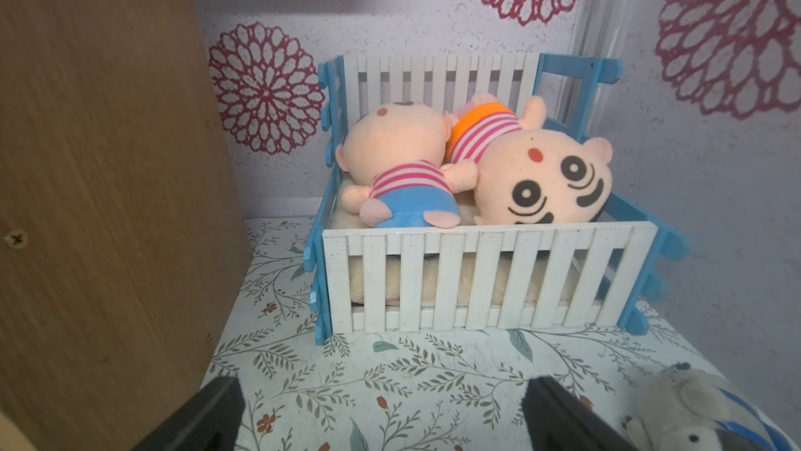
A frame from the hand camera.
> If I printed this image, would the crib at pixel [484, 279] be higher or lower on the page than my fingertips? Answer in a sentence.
The crib at pixel [484, 279] is higher in the image.
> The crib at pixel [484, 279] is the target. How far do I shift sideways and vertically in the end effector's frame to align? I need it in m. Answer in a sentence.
Move the gripper 0.086 m right and 0.072 m down.
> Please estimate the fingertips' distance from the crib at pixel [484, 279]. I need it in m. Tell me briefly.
0.191 m.
